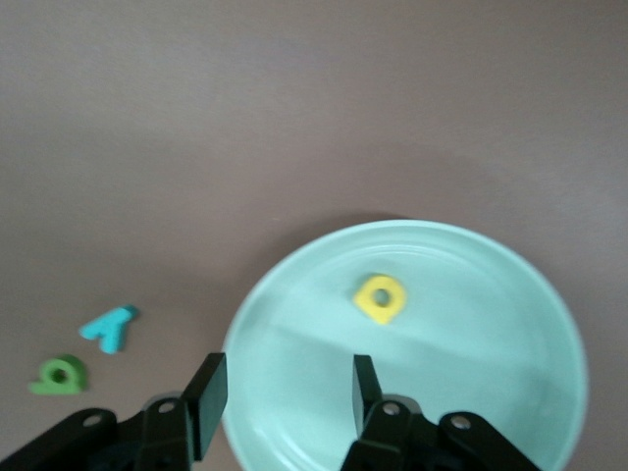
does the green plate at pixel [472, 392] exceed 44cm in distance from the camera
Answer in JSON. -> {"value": false}
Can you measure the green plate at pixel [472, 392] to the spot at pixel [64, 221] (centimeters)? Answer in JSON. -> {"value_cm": 26.8}
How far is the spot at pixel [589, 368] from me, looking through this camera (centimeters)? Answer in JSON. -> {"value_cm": 22.6}
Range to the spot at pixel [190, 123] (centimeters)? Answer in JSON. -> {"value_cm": 21.6}
